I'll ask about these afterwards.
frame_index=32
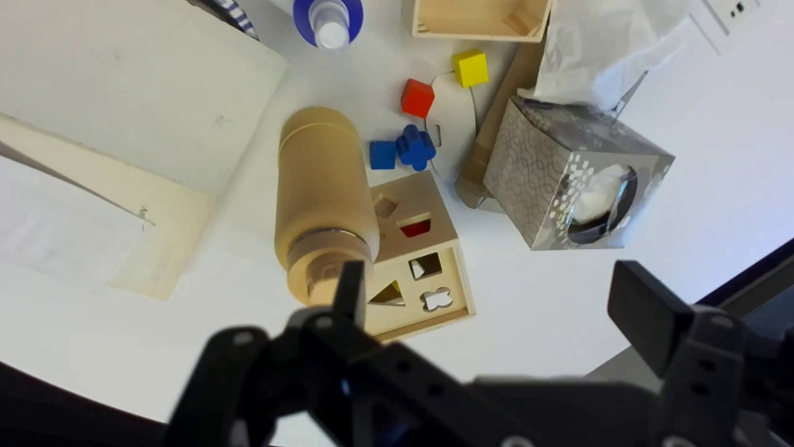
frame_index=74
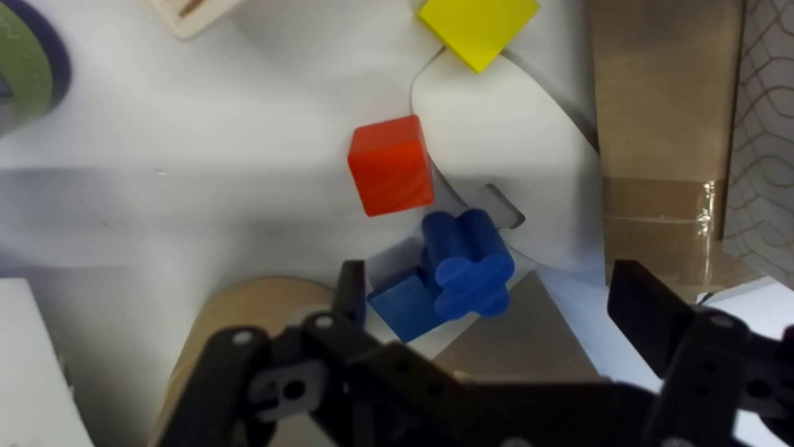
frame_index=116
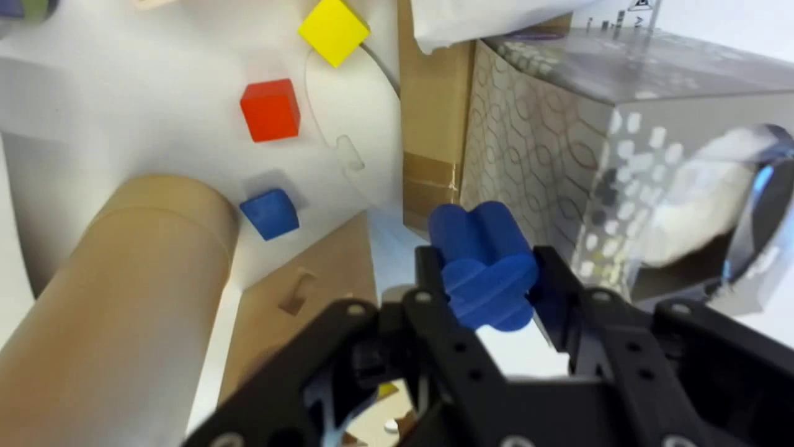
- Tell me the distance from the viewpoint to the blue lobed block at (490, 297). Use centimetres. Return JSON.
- {"answer_cm": 15.5}
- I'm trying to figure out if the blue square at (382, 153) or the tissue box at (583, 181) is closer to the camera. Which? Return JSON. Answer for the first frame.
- {"answer": "tissue box"}
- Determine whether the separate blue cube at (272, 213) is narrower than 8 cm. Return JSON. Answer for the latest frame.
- {"answer": true}
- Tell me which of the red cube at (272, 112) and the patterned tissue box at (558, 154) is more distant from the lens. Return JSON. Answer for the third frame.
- {"answer": "red cube"}
